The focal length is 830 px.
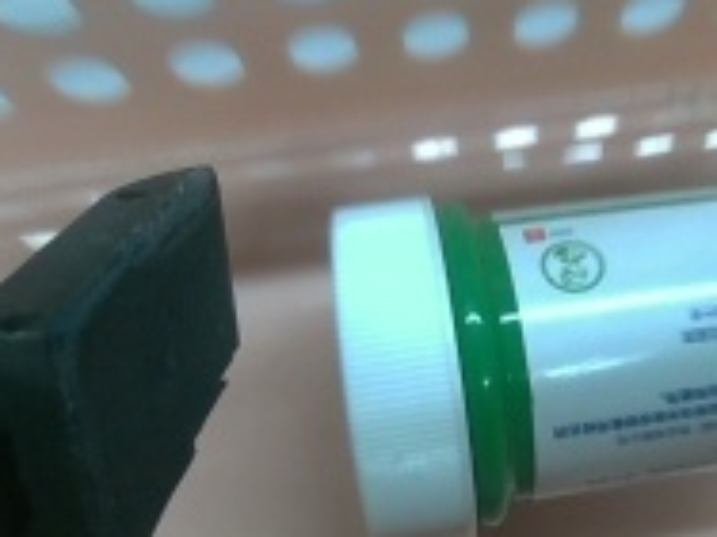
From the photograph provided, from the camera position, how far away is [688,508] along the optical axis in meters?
0.113

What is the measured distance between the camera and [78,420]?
72 millimetres

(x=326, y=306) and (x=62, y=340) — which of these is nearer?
(x=62, y=340)

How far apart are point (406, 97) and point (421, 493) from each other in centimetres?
5.9

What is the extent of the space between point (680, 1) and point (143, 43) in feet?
0.227

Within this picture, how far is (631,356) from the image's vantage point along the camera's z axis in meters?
0.086

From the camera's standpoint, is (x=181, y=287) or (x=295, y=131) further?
(x=295, y=131)

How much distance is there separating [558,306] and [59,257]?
5.0 cm

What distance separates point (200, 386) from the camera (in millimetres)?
93

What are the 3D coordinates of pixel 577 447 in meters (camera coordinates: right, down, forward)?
(0.024, 0.020, 0.089)

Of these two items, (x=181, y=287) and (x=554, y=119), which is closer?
(x=181, y=287)

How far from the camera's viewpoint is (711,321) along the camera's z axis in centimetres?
8.6

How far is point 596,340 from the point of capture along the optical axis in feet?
0.284

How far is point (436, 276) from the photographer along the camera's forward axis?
0.090m

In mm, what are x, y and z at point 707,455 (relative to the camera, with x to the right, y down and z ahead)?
(40, 22, 91)

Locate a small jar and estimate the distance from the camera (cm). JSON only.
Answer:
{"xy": [581, 359], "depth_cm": 8.7}

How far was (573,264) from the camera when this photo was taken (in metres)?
0.090
